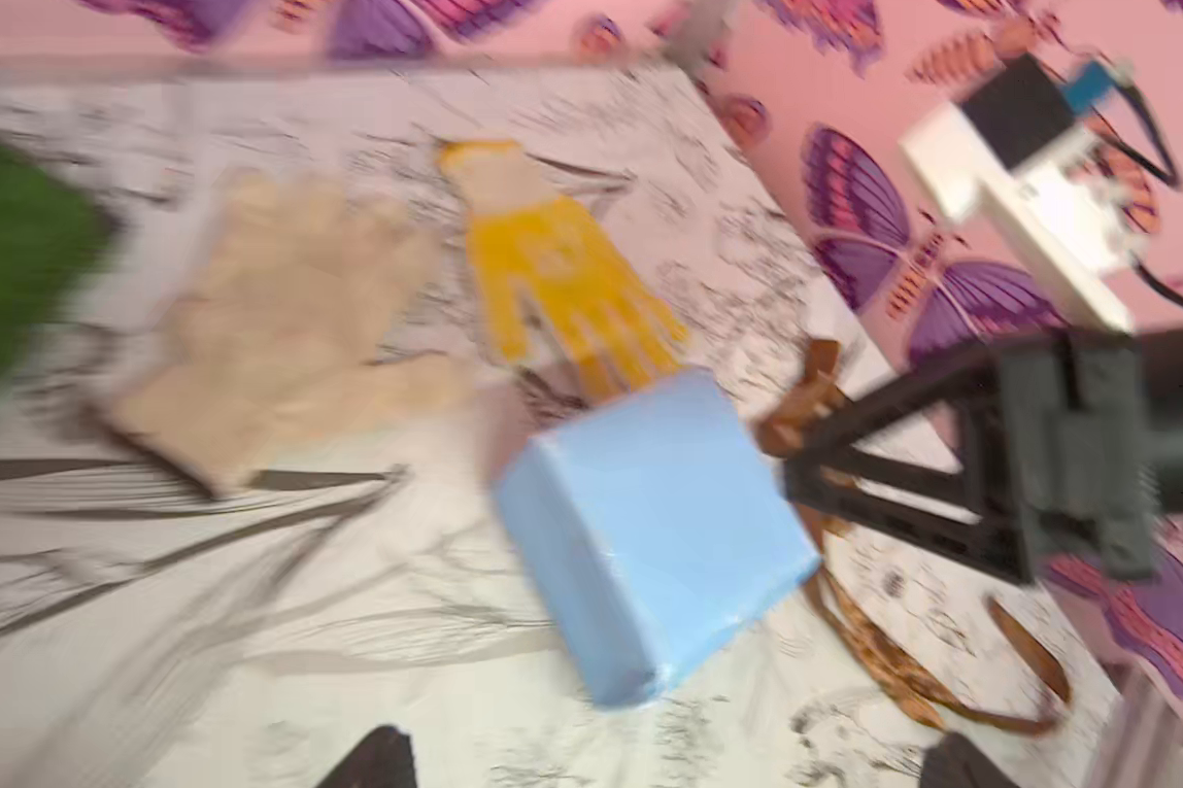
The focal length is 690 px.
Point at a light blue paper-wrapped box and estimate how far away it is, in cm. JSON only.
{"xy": [653, 528], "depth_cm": 35.4}
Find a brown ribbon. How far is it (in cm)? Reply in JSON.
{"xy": [901, 687], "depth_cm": 48.5}
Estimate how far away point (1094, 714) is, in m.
0.57
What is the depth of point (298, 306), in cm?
39.5
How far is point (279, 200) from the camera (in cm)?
42.4
